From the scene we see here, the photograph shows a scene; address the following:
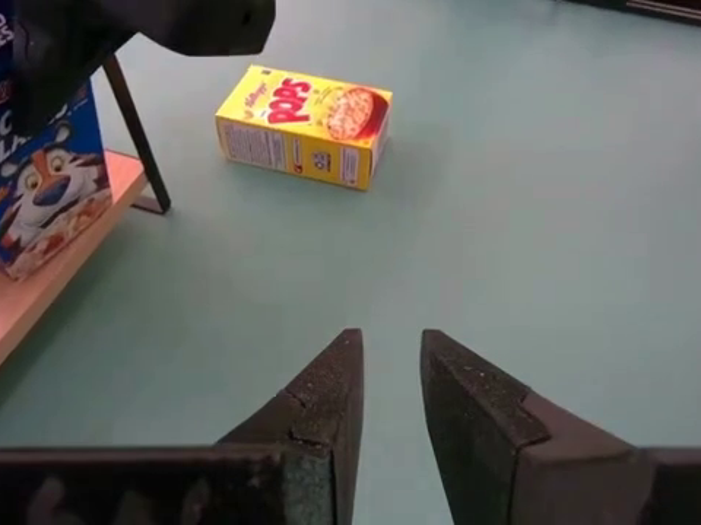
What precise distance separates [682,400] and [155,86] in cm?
47.8

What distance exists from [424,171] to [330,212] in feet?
0.287

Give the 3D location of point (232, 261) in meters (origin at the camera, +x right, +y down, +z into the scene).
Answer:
(-0.081, 0.000, 0.325)

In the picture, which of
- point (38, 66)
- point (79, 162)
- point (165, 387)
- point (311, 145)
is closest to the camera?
point (38, 66)

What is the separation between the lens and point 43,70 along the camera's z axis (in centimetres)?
17.7

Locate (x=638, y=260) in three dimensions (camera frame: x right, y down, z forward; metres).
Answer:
(0.208, -0.001, 0.339)

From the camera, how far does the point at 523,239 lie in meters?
0.346

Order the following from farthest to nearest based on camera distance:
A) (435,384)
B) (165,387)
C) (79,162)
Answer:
(165,387) → (79,162) → (435,384)

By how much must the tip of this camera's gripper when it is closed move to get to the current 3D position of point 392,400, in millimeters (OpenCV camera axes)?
(14, 59, 163)

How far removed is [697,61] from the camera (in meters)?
0.492

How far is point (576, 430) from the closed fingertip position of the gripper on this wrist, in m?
0.052

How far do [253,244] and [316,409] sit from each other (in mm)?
276

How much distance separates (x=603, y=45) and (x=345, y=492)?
0.576 metres

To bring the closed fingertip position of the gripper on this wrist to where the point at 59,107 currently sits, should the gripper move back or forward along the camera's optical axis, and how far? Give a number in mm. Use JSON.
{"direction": "forward", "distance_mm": 89}

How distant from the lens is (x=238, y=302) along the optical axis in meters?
0.307

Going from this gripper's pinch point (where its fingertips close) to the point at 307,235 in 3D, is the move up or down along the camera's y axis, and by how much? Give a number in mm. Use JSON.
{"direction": "up", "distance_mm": 39}

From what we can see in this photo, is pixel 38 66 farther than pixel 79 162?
No

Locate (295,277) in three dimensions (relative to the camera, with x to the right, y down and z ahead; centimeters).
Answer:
(-3.7, 1.0, 31.9)

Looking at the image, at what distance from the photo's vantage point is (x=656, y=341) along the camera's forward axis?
30.1 centimetres

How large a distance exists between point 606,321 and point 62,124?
1.096 ft

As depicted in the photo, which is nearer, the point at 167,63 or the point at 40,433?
the point at 40,433

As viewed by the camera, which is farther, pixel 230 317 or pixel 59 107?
pixel 230 317

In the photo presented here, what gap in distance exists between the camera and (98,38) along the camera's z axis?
18.7cm

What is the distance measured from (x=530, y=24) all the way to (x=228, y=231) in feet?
1.371

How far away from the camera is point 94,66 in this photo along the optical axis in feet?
0.639

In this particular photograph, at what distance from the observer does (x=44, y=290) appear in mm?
257

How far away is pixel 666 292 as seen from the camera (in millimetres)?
323
